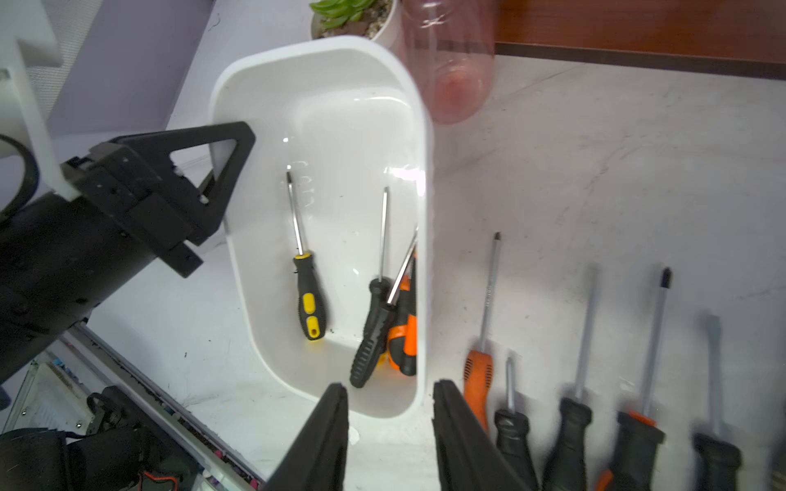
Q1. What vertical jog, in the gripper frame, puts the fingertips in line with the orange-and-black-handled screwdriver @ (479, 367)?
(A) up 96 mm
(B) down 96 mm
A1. (B) down 96 mm

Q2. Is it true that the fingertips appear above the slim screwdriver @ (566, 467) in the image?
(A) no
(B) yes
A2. (B) yes

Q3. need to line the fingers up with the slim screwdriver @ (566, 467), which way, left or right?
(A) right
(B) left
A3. (A) right

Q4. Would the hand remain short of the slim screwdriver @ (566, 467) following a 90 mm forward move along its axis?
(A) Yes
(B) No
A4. (B) No

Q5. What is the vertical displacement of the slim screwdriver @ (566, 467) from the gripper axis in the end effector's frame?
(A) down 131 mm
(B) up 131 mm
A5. (A) down 131 mm

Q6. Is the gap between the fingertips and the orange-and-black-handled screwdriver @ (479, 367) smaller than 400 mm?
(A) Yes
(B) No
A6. (A) Yes

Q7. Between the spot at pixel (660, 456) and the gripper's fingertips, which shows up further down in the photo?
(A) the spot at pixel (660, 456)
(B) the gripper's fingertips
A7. (A) the spot at pixel (660, 456)

